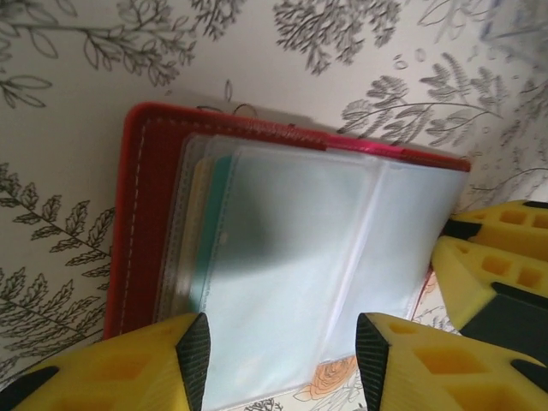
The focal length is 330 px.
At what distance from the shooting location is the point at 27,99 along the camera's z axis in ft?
0.211

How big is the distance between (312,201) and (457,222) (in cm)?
10.1

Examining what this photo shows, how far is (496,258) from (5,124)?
17.1 cm

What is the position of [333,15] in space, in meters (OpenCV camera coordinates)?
(0.016, -0.054, 0.093)

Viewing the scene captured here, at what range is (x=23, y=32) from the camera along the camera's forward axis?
6.0cm

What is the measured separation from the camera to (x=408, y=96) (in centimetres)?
12.3

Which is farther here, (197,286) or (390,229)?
(390,229)

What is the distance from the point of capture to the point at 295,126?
0.101 m

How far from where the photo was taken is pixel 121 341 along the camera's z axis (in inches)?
2.88

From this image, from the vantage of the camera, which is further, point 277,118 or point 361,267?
point 361,267

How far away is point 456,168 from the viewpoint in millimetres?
155

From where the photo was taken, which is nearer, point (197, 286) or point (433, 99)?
point (197, 286)

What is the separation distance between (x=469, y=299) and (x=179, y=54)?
14.3 cm

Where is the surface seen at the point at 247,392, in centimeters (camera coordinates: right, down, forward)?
(-1.1, 7.3, 12.9)

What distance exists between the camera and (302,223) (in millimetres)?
105

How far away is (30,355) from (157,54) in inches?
3.18

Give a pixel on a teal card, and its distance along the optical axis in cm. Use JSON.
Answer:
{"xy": [210, 225], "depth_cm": 9.0}

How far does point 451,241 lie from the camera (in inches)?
6.17
